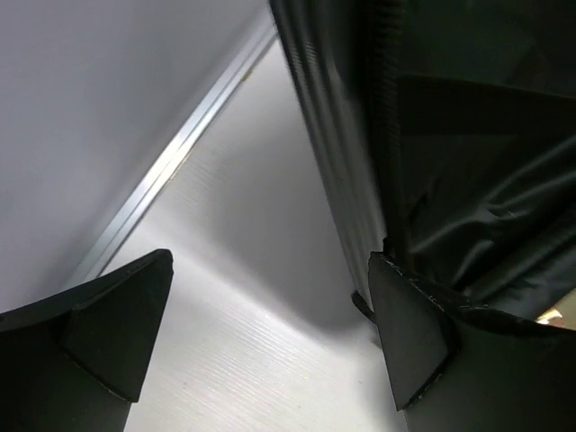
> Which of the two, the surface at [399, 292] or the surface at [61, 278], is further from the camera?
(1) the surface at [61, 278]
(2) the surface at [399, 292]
1
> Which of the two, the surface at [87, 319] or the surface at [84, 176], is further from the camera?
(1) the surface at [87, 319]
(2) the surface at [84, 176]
2
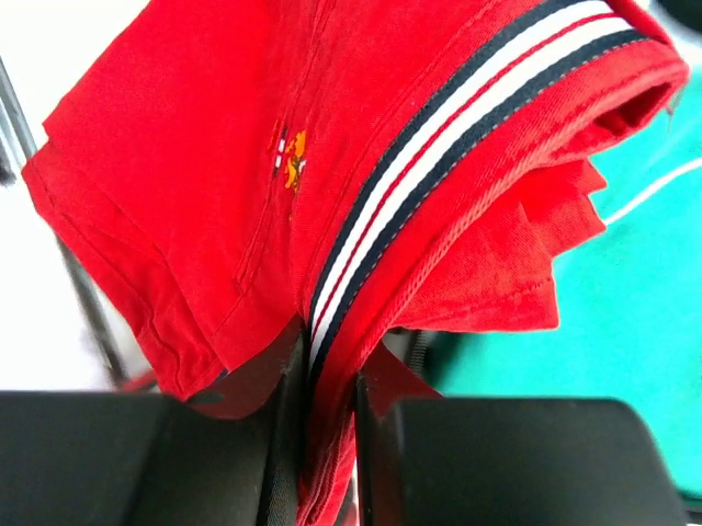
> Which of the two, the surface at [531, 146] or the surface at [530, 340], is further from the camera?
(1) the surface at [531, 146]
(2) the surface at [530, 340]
2
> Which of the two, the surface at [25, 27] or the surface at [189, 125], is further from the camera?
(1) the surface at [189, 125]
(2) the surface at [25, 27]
2
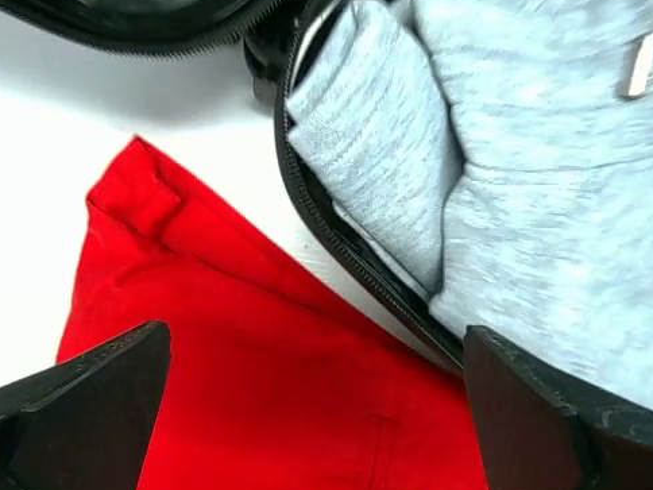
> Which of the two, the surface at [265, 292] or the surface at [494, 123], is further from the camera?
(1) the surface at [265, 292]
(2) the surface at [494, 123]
1
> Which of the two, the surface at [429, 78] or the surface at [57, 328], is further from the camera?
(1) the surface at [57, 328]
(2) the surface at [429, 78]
1
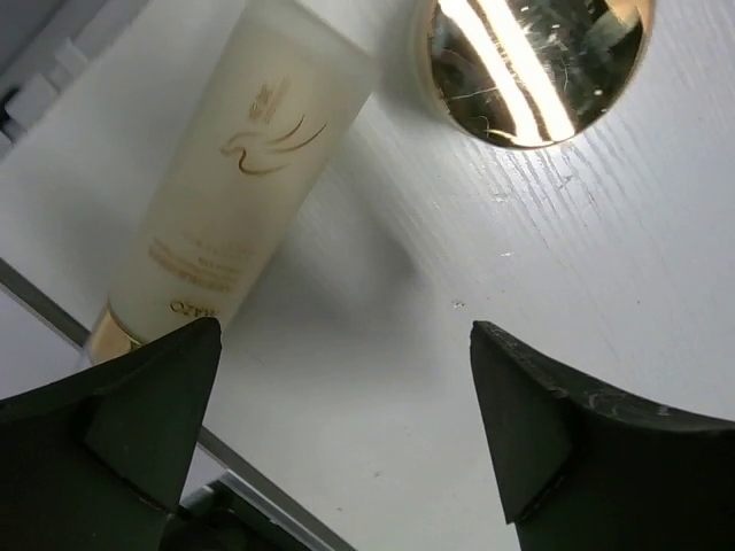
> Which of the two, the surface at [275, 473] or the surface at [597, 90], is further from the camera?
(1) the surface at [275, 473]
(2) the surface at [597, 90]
1
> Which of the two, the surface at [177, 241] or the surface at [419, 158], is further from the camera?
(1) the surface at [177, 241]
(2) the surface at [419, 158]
2
